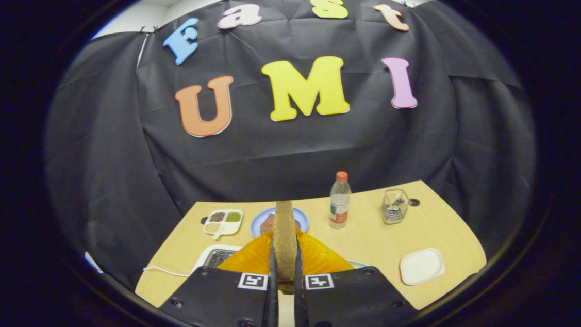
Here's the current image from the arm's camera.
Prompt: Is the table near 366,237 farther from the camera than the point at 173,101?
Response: No

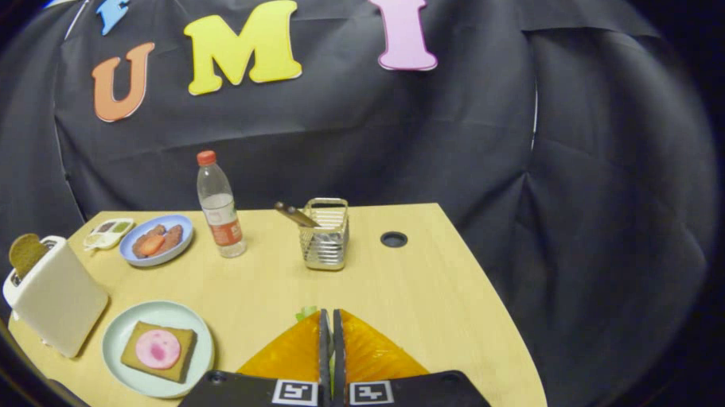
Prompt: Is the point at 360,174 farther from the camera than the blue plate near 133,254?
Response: Yes

